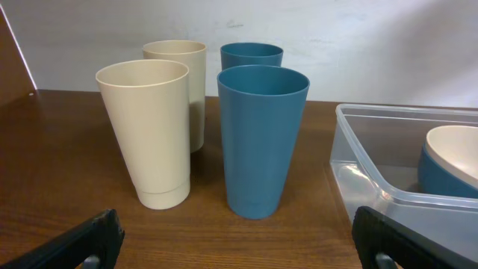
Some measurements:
<question>camera frame (x forward, y right, z up): where is the blue cup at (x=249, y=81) relative to the fingertip point, in inches?</question>
<answer>(7.2, 0.5, 3.8)</answer>
